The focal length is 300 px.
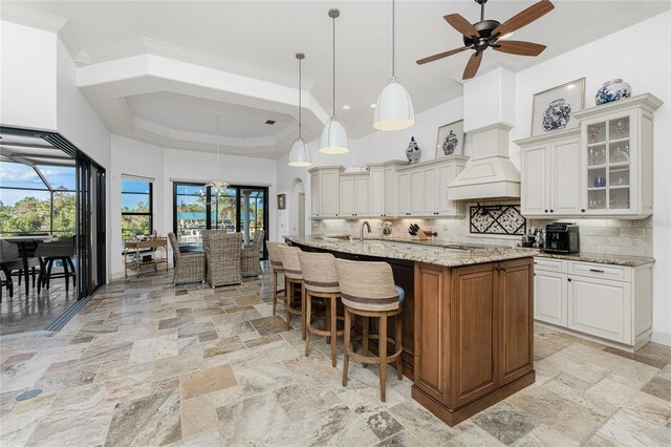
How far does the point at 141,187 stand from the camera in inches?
285

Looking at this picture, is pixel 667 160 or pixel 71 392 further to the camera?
pixel 667 160

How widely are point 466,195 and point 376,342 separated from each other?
273 cm

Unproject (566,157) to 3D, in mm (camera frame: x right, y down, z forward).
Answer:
(2718, -770, 3469)

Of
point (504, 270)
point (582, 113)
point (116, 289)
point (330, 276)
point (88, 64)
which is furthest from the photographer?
point (116, 289)

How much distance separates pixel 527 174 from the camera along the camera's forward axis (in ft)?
12.6

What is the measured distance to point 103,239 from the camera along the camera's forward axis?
5.58m

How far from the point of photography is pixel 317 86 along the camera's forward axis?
15.8 ft

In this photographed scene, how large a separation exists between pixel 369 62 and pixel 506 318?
3.60m

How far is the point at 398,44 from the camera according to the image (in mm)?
3670

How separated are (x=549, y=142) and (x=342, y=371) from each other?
11.8ft

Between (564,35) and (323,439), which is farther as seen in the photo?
(564,35)

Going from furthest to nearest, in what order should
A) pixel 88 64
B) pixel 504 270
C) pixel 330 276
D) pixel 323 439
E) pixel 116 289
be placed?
pixel 116 289 → pixel 88 64 → pixel 330 276 → pixel 504 270 → pixel 323 439

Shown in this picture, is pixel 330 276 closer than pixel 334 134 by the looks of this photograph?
Yes

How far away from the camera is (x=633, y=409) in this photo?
2.02 meters

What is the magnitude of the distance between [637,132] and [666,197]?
747 millimetres

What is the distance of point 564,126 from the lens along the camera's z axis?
367 cm

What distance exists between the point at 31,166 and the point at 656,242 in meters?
8.87

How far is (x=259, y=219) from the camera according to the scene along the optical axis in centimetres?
909

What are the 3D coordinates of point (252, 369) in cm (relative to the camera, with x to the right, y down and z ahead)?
(-72, 127, 256)

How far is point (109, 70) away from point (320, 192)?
13.7 feet

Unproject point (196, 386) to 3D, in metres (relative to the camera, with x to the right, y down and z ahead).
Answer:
(-1.08, 1.27, 2.30)

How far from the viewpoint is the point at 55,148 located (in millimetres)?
4055
